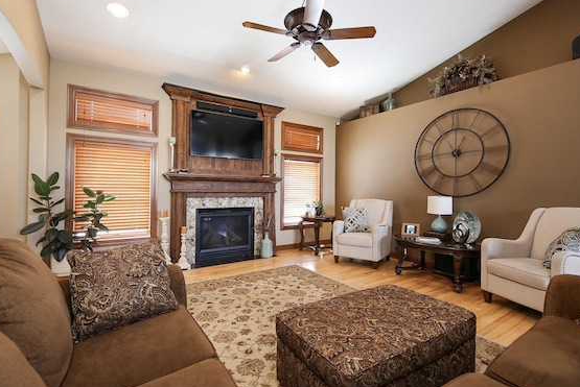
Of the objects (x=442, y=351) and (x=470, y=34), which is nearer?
(x=442, y=351)

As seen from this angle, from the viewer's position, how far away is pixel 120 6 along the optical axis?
9.19ft

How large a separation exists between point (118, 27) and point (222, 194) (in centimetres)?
251

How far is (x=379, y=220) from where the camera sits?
446 centimetres

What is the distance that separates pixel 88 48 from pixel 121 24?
65 cm

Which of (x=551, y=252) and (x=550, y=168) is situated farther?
(x=550, y=168)

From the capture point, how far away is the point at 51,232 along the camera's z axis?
309 centimetres

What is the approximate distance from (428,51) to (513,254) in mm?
2998

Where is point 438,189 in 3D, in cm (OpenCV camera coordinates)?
(226, -7, 412)

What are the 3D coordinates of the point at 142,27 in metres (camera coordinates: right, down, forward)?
(-1.67, -1.89, 3.08)

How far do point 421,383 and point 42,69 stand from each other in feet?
14.2

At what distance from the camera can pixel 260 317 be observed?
8.19 ft

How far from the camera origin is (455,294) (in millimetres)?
3121

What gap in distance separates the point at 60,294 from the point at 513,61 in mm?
5232

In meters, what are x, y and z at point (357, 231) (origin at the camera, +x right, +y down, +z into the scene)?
(1.12, 0.62, 4.49)

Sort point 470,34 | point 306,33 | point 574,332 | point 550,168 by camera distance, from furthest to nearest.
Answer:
point 470,34 → point 550,168 → point 306,33 → point 574,332

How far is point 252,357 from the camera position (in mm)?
1924

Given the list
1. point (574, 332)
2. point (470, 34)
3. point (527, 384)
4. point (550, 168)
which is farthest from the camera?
point (470, 34)

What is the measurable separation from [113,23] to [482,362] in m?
4.58

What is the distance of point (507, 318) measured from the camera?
2.53 m

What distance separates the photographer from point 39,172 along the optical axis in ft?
10.4

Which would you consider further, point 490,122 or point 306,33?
point 490,122

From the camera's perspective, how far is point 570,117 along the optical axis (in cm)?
291
